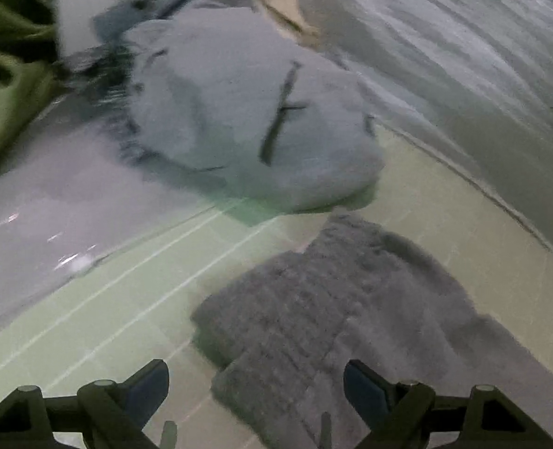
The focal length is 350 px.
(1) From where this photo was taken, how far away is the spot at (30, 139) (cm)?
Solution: about 32.1 centimeters
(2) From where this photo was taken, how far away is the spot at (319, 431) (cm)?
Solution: about 17.1 centimeters
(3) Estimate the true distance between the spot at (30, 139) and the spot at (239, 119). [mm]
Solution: about 259 millimeters
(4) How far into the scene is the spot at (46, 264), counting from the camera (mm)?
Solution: about 222 millimeters
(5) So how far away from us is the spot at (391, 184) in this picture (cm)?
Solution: about 39.7 centimeters
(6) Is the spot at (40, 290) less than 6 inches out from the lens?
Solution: no
